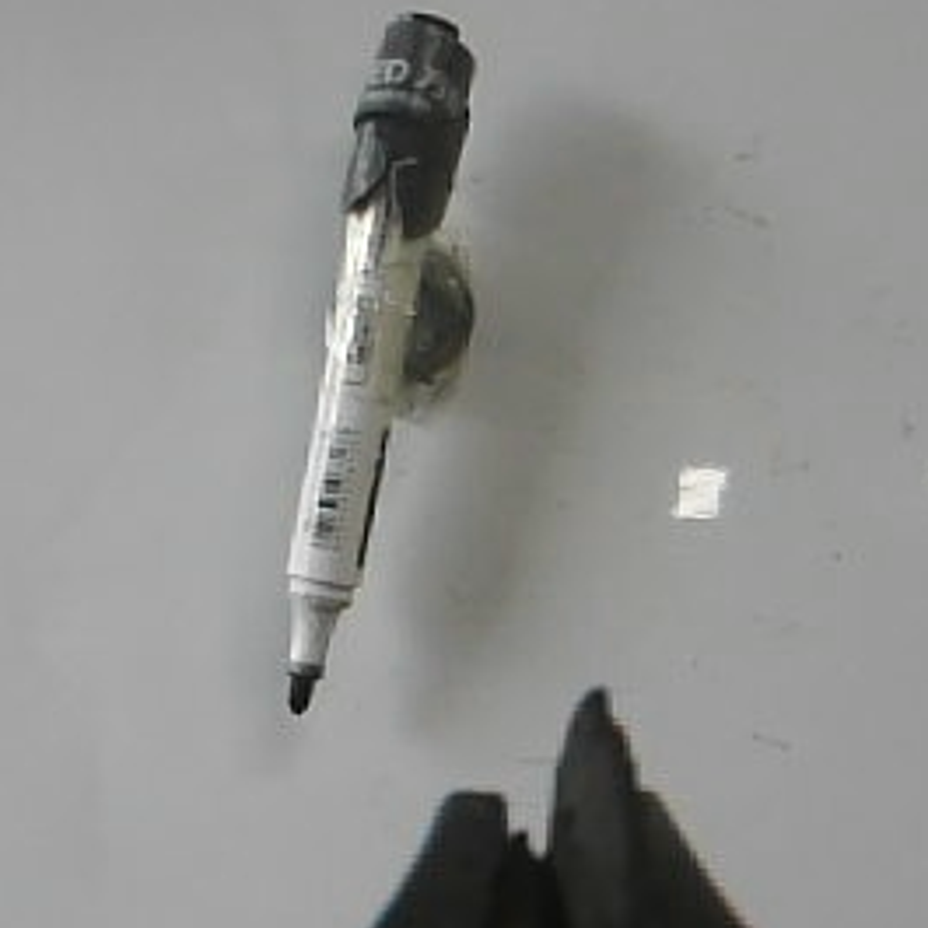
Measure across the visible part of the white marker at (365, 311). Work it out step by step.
Real size ≈ 12.3 cm
Endpoints: (290, 639), (434, 18)
Size in pixels = √((434 − 290)² + (639 − 18)²) = 637 px
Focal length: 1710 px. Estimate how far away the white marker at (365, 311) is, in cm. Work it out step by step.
Depth = focal length × real size ÷ size in pixels = 1710 × 12.3 ÷ 637 = 33.0 cm
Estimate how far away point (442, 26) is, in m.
0.332
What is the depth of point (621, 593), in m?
0.352
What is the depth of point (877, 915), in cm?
34.3
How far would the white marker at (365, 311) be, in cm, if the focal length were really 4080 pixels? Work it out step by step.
Depth = focal length × real size ÷ size in pixels = 4080 × 12.3 ÷ 637 = 78.8 cm
